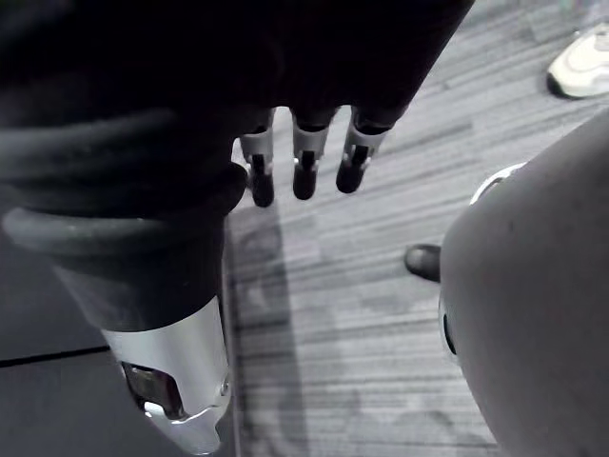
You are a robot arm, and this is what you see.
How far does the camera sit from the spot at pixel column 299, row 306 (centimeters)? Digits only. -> 67.4
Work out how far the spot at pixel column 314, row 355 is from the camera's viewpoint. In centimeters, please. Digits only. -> 64.2
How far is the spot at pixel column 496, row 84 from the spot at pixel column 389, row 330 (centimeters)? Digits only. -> 53.4
